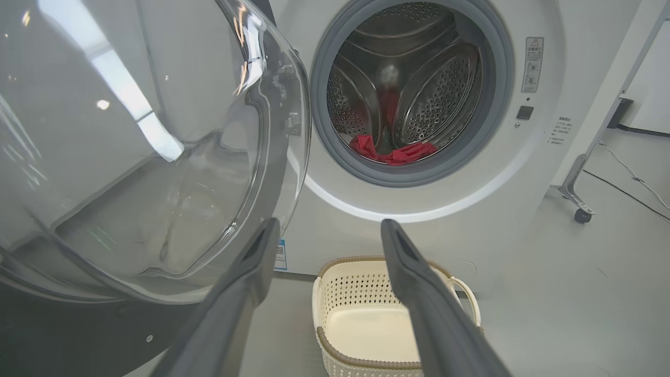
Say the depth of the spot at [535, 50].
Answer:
35.3 centimeters
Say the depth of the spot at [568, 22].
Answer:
32.5 centimeters
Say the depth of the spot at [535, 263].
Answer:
85.2 centimeters
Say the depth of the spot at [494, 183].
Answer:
47.5 centimeters
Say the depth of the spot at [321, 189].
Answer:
52.6 centimeters
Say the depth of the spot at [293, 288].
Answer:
59.2 centimeters
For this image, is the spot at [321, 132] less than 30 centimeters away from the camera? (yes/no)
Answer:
No
